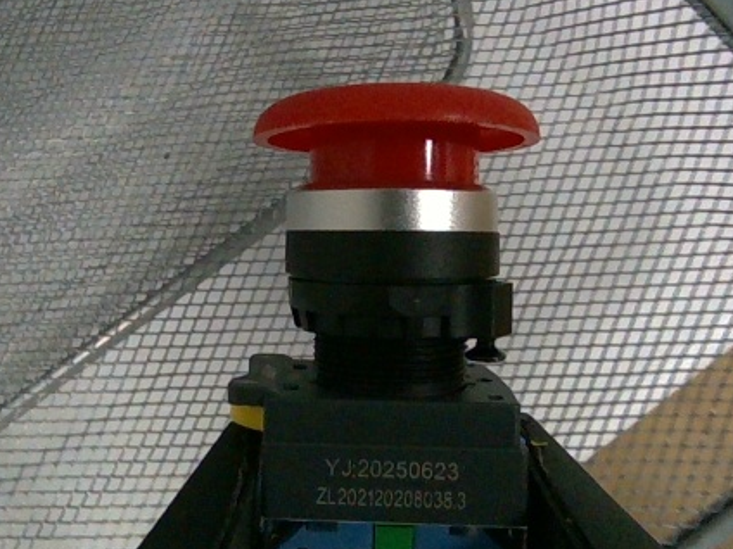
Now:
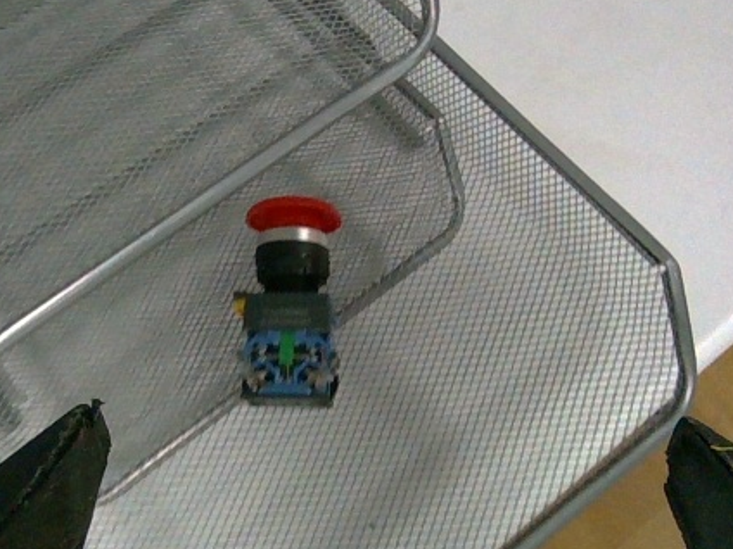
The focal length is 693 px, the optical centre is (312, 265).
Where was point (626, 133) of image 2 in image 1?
out of view
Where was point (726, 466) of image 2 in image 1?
on the gripper
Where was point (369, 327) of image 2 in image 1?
hidden
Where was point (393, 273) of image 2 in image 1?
hidden
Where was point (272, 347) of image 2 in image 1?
moved
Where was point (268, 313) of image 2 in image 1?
moved
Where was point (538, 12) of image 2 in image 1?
out of view
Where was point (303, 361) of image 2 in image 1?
moved
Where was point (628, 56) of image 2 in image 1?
out of view
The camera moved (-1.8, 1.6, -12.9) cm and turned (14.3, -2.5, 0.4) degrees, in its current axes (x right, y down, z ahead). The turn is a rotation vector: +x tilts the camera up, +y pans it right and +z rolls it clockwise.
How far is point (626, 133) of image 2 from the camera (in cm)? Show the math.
Same point in image 1: out of view, so can't triangulate
Depth ~ 38.4 cm
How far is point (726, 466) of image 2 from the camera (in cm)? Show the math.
Same point in image 1: it moves with the camera, so can't triangulate
Depth ~ 8.7 cm
